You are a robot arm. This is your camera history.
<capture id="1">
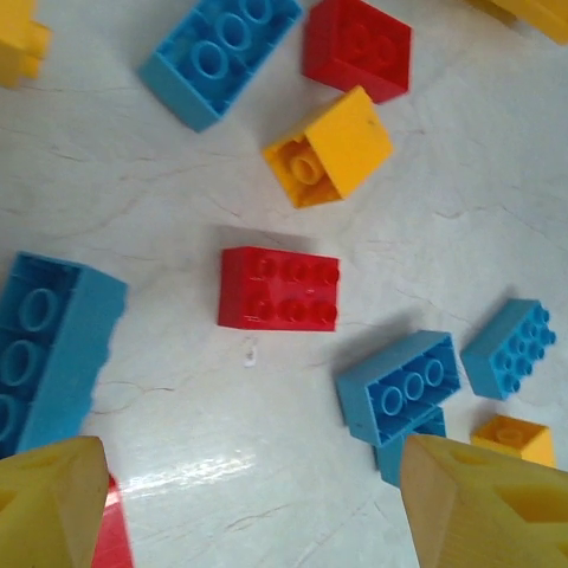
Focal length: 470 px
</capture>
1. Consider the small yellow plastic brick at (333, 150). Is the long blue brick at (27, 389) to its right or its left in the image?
left
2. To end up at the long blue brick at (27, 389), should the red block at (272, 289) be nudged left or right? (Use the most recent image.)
left
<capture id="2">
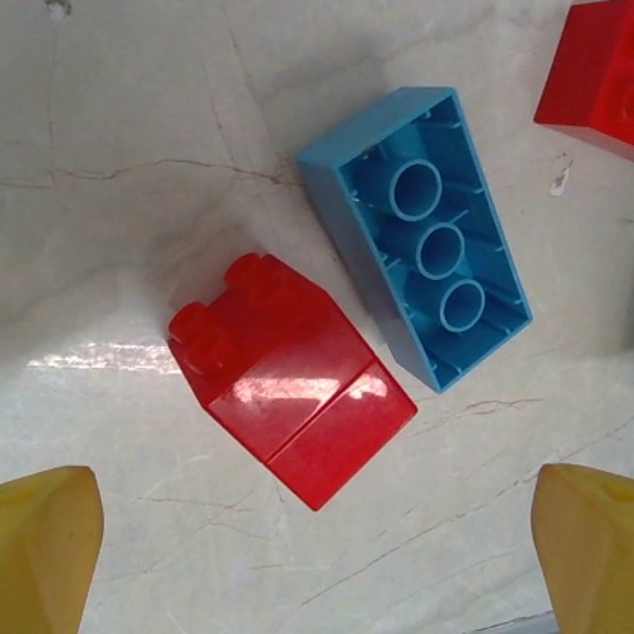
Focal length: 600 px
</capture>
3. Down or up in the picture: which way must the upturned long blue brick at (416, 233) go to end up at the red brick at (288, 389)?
down
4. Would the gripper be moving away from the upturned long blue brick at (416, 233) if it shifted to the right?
no
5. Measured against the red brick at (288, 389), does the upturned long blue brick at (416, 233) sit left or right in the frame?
right
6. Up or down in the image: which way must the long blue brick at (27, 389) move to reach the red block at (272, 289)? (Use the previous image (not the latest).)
up
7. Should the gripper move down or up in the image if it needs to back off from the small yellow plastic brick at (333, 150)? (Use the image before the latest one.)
down
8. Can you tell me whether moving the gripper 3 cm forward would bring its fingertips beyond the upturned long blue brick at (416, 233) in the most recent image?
no
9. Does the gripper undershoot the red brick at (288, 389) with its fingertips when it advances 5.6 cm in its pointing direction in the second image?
no
